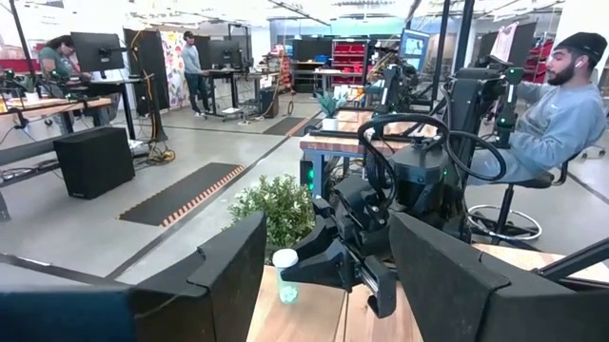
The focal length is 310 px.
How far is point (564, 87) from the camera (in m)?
1.626
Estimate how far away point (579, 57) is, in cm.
152.9
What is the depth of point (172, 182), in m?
3.244
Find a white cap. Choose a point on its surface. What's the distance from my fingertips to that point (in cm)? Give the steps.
Where the fingertips would meet: at (335, 227), depth ≈ 11.0 cm
White cap: at (286, 256), depth ≈ 36.3 cm
Forward = object depth - fingertip depth = 36.3 - 11.0 = 25.3 cm
Right of the fingertips ≈ -3.3 cm
Down from the fingertips ≈ 7.8 cm
Total distance = √(forward² + right² + down²) = √(25.3² + (-3.3)² + 7.8²) = 26.7 cm
